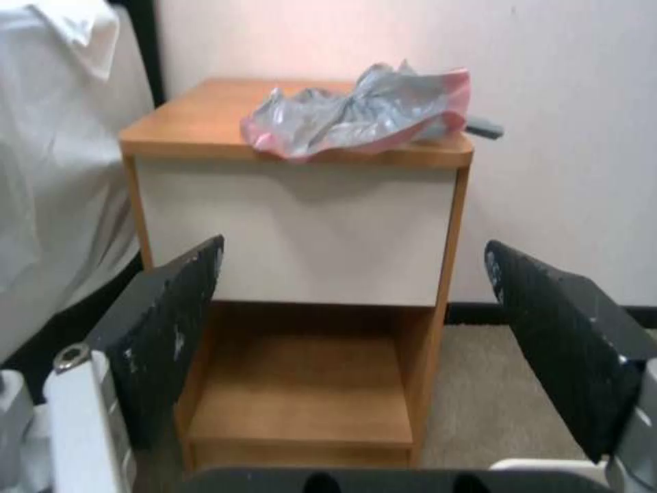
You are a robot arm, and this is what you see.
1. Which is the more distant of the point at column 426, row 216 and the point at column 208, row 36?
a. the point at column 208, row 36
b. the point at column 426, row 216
a.
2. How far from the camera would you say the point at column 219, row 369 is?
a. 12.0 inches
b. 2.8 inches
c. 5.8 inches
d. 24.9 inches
d.
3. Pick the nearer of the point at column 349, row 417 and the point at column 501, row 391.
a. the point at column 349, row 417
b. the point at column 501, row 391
a.
